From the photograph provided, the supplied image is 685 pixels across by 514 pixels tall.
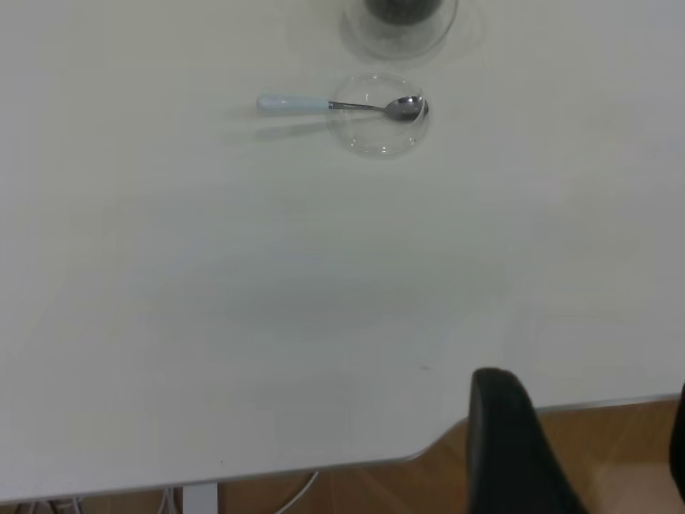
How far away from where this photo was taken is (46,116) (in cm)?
56.4

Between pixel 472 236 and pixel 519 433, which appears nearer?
pixel 519 433

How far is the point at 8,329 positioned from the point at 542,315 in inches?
15.59

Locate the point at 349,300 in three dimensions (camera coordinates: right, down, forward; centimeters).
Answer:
(0.0, 2.7, 50.1)

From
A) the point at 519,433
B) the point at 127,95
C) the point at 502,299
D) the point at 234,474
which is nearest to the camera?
the point at 519,433

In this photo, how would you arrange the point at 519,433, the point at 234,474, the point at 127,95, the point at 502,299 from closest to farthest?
the point at 519,433 → the point at 234,474 → the point at 502,299 → the point at 127,95

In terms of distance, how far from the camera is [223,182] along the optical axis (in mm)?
542

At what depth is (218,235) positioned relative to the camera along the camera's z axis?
522 millimetres

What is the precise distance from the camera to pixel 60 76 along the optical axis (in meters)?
0.582

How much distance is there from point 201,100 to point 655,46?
0.420 m

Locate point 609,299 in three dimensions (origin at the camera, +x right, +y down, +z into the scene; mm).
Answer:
(200, 27, 508)

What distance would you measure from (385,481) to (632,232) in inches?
31.08

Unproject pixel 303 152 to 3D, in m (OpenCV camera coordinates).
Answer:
(-0.039, -0.096, 0.557)

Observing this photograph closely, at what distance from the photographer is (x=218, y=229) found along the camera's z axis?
1.718 ft

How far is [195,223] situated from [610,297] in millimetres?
330

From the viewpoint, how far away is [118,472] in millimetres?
443

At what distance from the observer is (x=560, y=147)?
566 mm

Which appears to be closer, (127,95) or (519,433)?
(519,433)

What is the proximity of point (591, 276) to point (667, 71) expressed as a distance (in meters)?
0.229

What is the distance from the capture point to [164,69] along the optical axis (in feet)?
1.933

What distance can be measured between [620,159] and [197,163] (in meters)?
0.357

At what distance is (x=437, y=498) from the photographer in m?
1.172

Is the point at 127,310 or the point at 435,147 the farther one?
the point at 435,147
